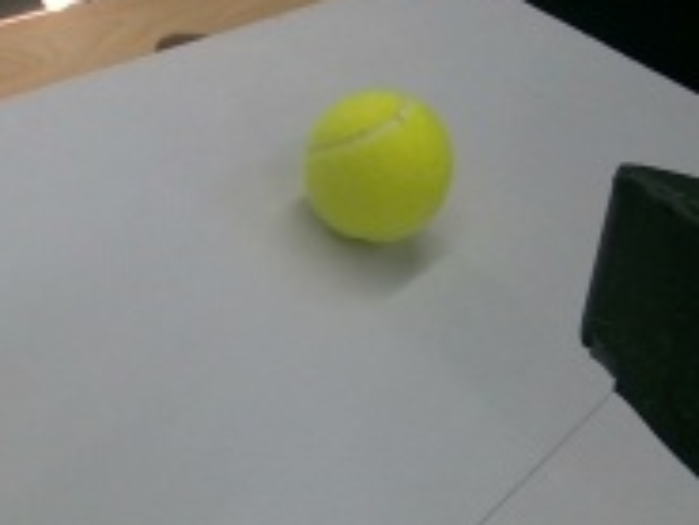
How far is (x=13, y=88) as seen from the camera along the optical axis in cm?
44.2

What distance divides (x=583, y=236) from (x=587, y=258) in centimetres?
1.8

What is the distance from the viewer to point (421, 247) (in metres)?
0.396

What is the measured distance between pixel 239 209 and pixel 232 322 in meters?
0.074

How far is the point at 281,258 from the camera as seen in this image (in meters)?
0.361

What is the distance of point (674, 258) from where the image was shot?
0.304ft

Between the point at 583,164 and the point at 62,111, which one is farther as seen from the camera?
the point at 583,164

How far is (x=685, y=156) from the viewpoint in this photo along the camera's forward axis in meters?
0.528

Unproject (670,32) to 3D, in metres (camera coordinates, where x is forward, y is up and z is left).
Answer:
(1.138, 0.295, -0.403)

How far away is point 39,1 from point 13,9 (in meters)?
0.067

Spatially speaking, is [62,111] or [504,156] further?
[504,156]

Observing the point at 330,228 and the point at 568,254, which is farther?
the point at 568,254

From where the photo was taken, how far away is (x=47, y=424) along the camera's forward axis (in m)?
0.265

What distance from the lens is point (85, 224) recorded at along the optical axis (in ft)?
1.133

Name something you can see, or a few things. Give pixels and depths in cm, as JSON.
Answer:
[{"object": "tennis ball", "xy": [379, 168], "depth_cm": 34.7}]

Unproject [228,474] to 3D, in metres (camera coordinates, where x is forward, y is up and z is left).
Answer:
(0.273, -0.072, 0.041)

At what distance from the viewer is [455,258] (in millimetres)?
396

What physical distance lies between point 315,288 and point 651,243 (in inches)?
10.34
